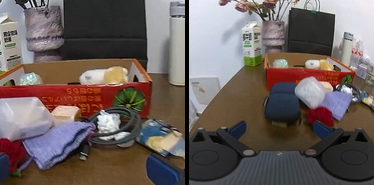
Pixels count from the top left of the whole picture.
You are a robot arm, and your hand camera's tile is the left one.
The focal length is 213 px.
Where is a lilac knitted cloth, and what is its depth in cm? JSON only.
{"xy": [59, 143], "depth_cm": 27.9}
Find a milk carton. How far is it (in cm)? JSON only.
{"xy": [5, 44], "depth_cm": 60.0}
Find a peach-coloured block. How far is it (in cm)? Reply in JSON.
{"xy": [65, 114], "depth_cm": 34.4}
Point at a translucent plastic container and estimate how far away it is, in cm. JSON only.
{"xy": [18, 117], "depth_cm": 29.0}
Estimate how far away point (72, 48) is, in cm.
63.2
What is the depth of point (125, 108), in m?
0.333
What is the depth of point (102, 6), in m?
0.562
